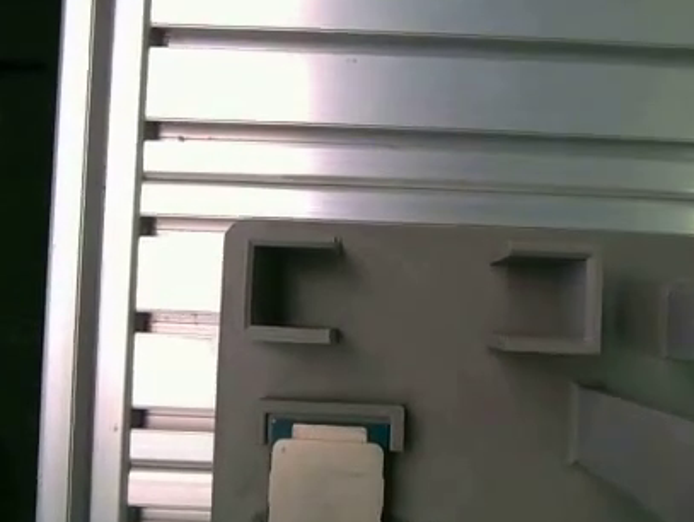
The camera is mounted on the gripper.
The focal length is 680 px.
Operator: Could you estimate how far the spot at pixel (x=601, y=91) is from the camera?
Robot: Somewhere near 282 mm.
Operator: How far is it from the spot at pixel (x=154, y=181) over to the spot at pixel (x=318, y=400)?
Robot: I get 114 mm.
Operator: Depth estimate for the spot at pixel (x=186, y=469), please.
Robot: Close to 278 mm.
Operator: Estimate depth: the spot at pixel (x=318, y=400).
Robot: Looks like 270 mm.
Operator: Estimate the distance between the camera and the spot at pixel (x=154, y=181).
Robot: It's 287 mm away.
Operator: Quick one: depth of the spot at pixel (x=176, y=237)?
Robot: The depth is 285 mm.
